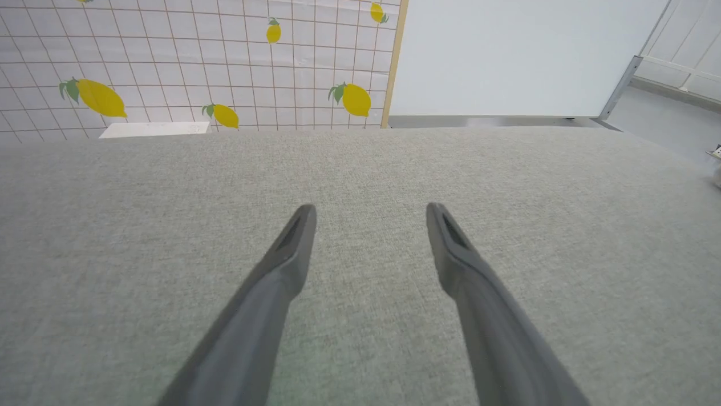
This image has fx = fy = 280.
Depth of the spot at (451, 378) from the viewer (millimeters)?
about 106 millimeters
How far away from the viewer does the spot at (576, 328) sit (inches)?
about 5.2 inches
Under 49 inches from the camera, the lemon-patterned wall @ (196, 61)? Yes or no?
yes
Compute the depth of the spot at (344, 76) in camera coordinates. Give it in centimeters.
about 67.6 centimeters
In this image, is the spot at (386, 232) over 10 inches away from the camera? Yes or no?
no
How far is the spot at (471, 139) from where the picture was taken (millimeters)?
about 292 millimeters
